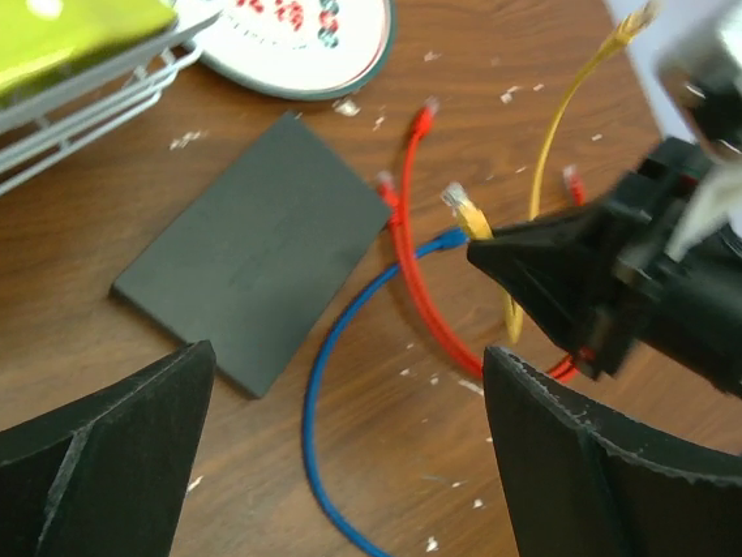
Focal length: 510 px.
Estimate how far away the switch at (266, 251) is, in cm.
30.2
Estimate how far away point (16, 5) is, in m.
0.12
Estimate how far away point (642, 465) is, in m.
0.07
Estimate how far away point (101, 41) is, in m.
0.13
